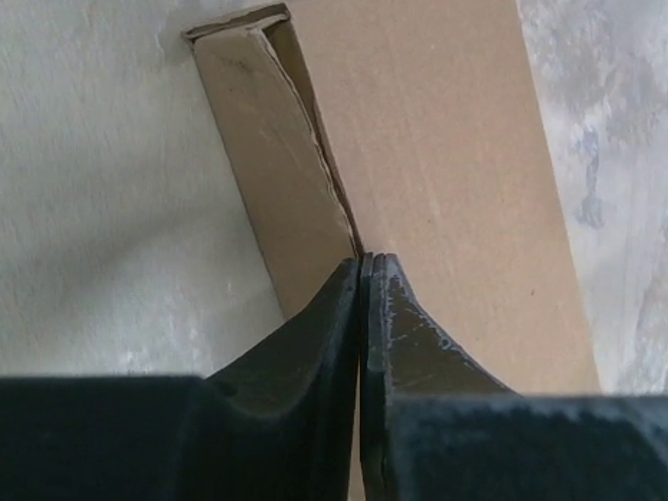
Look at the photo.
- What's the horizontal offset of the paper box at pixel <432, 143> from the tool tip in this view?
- 1.6 centimeters right, roughly.
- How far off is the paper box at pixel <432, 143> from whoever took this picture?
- About 16.7 centimeters.
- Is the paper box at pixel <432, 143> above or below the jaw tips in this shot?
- The paper box at pixel <432, 143> appears above the jaw tips in the shot.
